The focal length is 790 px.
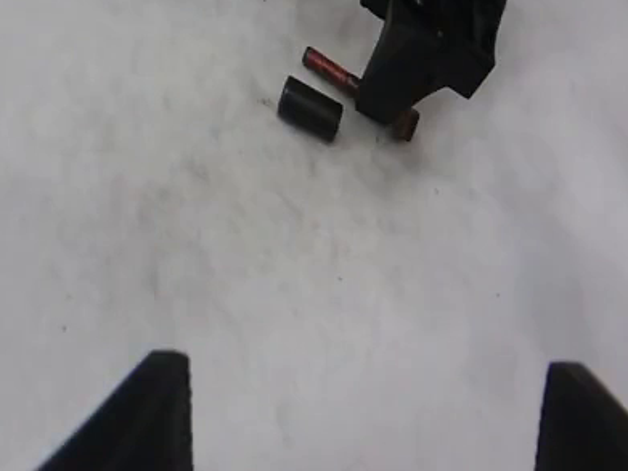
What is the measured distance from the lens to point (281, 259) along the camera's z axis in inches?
13.21

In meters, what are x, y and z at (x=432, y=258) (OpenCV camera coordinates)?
(0.055, 0.010, 0.362)

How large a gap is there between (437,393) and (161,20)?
0.21 m

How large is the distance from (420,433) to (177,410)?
0.23m

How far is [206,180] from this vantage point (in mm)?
336

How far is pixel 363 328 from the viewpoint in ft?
1.11

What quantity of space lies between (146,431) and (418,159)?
299mm

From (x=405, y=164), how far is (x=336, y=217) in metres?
0.05

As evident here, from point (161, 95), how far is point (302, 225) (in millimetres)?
83

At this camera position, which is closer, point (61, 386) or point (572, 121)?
point (61, 386)

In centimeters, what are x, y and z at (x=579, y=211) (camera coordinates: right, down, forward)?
(13.7, -1.2, 40.3)

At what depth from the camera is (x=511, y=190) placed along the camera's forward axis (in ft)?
1.29

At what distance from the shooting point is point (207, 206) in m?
0.33

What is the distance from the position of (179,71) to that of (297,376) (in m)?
0.14

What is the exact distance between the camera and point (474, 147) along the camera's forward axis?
39.9 cm

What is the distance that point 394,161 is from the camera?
377 mm

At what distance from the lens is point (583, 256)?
0.39 m

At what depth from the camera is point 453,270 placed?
1.193 ft

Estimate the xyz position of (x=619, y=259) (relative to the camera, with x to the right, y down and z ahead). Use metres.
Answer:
(0.155, 0.012, 0.397)

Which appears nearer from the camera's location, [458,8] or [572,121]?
[458,8]
